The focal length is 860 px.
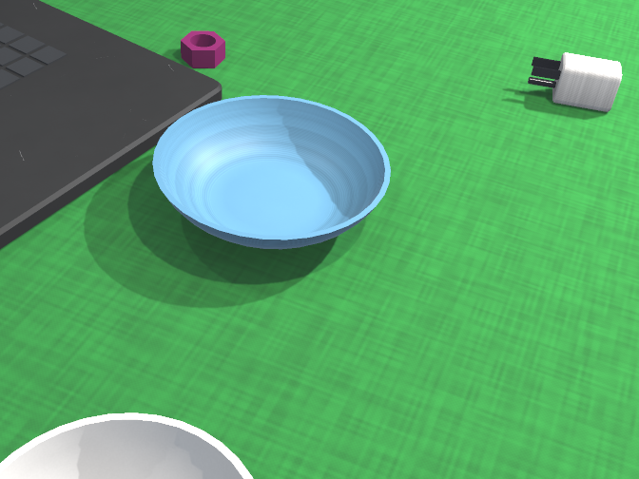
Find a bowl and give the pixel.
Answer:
[271,170]

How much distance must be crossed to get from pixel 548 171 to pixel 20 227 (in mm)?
302

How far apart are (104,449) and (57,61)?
30.1 cm

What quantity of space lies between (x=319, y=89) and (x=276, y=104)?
0.073 m

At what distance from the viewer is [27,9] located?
1.925 ft

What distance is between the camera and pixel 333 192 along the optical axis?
0.477 metres

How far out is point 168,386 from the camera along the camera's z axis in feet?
1.235

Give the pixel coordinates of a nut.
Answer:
(203,49)

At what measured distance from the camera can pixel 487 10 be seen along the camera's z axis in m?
0.667

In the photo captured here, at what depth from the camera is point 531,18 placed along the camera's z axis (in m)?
0.663

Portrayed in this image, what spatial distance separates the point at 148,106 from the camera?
1.682ft

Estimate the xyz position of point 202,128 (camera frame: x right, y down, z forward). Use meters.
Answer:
(-0.066, -0.062, 0.484)

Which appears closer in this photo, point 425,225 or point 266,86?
point 425,225

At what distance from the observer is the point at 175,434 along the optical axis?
0.322 meters

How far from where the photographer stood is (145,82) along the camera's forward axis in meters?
0.532

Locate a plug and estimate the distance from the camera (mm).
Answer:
(579, 80), 556 mm

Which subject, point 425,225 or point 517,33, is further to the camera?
point 517,33

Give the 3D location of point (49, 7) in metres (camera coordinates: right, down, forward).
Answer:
(-0.185, -0.160, 0.592)

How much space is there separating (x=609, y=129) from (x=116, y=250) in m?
0.325

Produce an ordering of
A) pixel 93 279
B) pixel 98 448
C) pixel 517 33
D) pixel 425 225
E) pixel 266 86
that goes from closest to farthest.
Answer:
pixel 98 448 < pixel 93 279 < pixel 425 225 < pixel 266 86 < pixel 517 33
